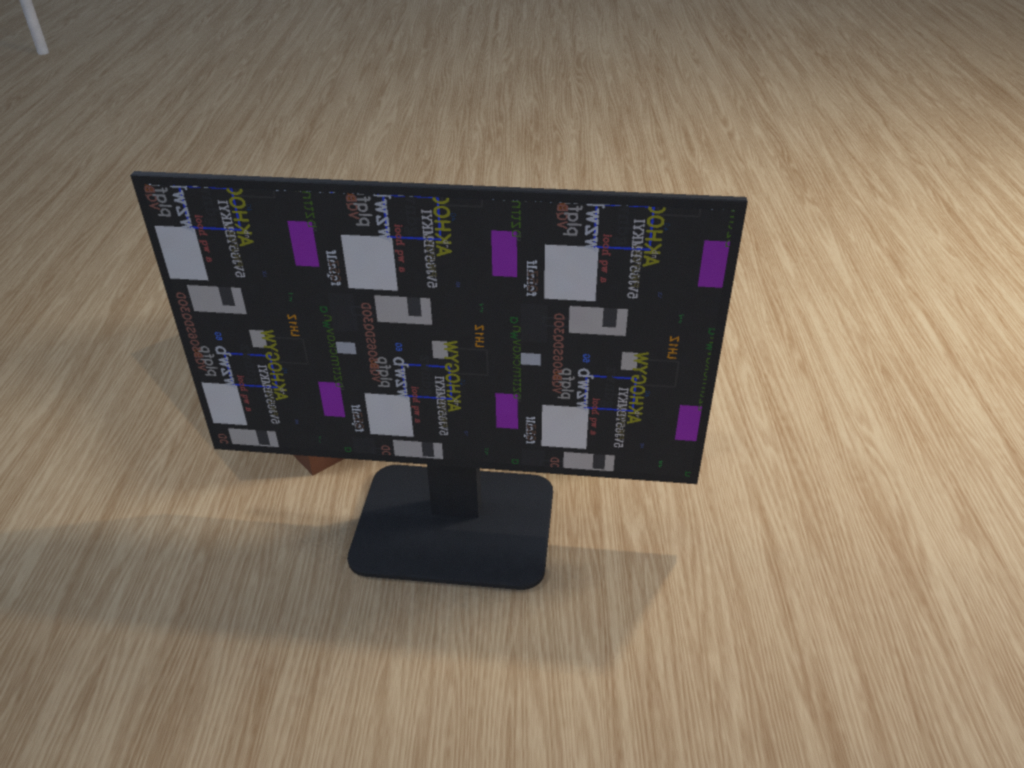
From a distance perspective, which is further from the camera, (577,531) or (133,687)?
(577,531)

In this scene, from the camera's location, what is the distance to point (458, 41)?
94.24 inches

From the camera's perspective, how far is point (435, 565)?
0.938m

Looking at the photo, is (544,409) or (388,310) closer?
(388,310)

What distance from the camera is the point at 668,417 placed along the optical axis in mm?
853

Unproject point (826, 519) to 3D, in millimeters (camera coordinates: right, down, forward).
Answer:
(366, 157, 999)

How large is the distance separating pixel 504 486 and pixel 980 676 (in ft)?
1.738

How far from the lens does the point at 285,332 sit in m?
0.840

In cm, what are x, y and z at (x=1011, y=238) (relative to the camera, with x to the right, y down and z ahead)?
(87.6, -25.5, 150.7)

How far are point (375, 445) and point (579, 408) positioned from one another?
22.7 cm

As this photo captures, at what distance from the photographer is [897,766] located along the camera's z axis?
30.25 inches

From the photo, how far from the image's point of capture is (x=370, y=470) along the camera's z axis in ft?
3.505

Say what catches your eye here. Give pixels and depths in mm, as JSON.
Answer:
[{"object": "monitor", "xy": [450, 345], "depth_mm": 828}]

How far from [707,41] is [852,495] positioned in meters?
1.732

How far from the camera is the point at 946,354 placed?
4.084 ft

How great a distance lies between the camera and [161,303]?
136.8 cm

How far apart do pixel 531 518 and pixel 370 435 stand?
214mm

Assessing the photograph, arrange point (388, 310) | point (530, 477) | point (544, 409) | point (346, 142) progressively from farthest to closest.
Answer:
1. point (346, 142)
2. point (530, 477)
3. point (544, 409)
4. point (388, 310)
